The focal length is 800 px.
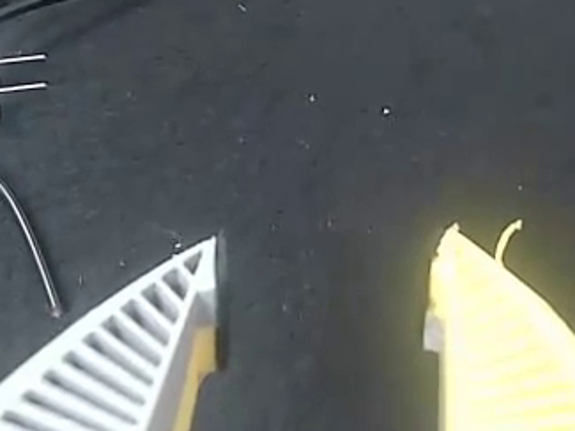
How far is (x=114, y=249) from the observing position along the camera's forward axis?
21.7cm

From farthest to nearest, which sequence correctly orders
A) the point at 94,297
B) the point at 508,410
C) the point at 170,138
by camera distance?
the point at 170,138
the point at 94,297
the point at 508,410

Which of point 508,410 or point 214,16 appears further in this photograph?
point 214,16

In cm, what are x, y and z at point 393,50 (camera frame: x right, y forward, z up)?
(3.5, 26.0, 5.4)

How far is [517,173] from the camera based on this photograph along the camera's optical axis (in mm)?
235

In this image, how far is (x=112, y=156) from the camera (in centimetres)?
23.3

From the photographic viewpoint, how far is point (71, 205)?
0.736 feet

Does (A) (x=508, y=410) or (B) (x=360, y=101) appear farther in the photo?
(B) (x=360, y=101)

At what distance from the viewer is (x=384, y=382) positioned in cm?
20.1

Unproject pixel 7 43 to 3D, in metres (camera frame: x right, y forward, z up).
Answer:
(-0.089, 0.256, 0.055)

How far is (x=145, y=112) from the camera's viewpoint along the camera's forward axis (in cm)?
24.3

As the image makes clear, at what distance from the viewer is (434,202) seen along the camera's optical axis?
0.751 feet

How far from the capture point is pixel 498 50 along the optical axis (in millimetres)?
261

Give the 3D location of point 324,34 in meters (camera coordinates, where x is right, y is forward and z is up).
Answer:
(0.012, 0.263, 0.060)

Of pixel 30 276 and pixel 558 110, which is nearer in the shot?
pixel 30 276

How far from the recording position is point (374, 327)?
20.8 cm

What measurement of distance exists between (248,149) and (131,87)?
4.3cm

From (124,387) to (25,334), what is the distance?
118mm

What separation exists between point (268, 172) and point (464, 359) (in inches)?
5.71

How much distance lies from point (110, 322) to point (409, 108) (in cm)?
16.0

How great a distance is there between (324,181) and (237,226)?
0.029 metres

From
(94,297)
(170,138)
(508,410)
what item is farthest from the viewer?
(170,138)
